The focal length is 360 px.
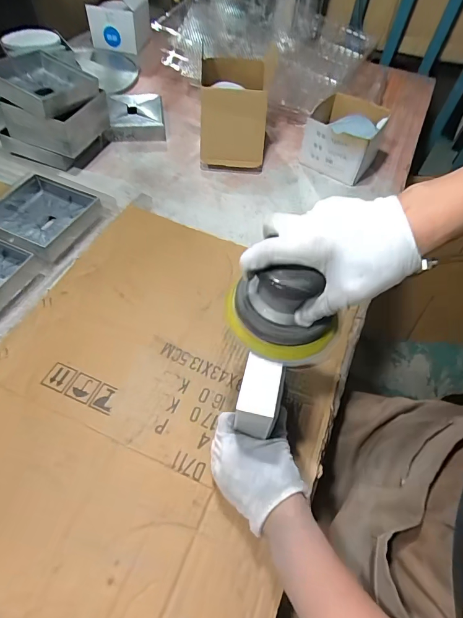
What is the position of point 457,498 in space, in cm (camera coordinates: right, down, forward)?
(19.3, 16.2, 30.7)

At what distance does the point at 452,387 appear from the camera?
1366 millimetres

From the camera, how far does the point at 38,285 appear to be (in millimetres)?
546

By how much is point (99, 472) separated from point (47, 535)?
0.233 ft

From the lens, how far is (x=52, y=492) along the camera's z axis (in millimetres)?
386

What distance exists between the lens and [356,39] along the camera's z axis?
3.126 ft

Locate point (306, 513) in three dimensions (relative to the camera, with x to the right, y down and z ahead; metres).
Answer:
(0.066, 0.180, 0.317)

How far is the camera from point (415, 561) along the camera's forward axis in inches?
11.77

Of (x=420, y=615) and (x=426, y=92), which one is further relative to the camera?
(x=426, y=92)

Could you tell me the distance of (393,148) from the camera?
825 mm

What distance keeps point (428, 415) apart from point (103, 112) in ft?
2.622

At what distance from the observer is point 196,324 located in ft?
1.689

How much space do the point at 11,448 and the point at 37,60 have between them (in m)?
0.747

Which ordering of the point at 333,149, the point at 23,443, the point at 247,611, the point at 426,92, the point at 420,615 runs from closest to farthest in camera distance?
1. the point at 420,615
2. the point at 247,611
3. the point at 23,443
4. the point at 333,149
5. the point at 426,92

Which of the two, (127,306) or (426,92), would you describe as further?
(426,92)

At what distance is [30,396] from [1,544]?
150 millimetres

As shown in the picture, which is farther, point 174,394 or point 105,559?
point 174,394

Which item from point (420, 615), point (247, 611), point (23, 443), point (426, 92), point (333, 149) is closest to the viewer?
point (420, 615)

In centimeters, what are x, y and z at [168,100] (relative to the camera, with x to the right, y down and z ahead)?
(-16.5, -54.7, 94.6)

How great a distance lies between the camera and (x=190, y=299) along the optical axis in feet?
1.768

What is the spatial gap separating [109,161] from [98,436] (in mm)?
568

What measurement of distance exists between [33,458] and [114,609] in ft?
0.573

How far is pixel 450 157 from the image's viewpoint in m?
2.043
